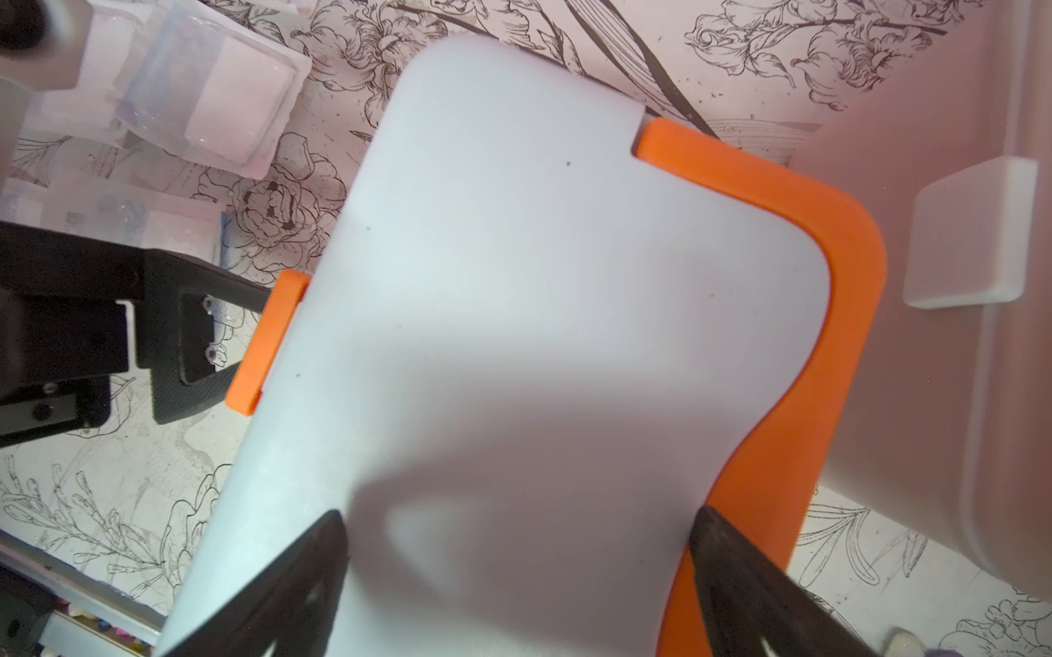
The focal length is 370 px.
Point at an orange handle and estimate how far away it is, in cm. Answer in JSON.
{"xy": [856, 269], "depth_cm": 10.4}
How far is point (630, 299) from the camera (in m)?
0.10
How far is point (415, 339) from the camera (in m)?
0.10
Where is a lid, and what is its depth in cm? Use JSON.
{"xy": [541, 284], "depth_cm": 10.1}
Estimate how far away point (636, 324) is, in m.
0.10
